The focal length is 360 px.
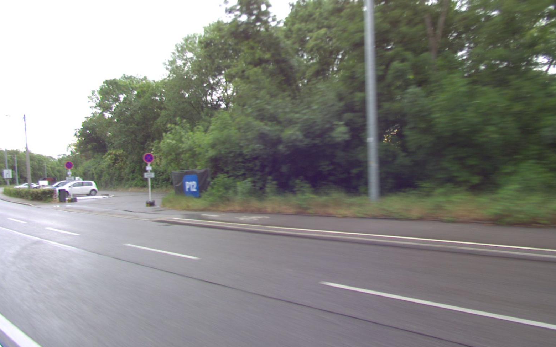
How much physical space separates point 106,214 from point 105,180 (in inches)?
1695

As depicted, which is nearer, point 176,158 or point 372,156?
point 372,156

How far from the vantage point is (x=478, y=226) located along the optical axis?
898 centimetres

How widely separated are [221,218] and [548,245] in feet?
34.3

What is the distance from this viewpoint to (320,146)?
14516 mm

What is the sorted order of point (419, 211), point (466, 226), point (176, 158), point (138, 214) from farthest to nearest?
point (176, 158) → point (138, 214) → point (419, 211) → point (466, 226)

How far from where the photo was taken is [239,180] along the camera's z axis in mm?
18299

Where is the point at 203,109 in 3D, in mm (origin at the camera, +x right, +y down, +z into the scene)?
(-8231, -6910, 39672)

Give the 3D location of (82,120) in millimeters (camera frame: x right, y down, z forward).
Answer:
(-35578, -9334, 65772)

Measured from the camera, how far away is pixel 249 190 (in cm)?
1538

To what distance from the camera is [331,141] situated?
14.0 meters

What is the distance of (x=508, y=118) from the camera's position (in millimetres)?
10548

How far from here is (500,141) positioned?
10374 mm

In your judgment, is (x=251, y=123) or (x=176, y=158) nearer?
(x=251, y=123)

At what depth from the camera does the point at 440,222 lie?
9.83m

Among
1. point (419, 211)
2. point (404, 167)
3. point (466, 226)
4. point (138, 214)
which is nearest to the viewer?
point (466, 226)

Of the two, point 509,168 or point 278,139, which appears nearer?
point 509,168

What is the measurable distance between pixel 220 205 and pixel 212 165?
3.93 m

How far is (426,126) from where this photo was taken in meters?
11.4

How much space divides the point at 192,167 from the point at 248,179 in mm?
5725

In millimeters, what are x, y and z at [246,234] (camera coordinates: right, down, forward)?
(-918, 1753, 10530)

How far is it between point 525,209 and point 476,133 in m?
3.72

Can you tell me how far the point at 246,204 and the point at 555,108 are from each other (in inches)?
449
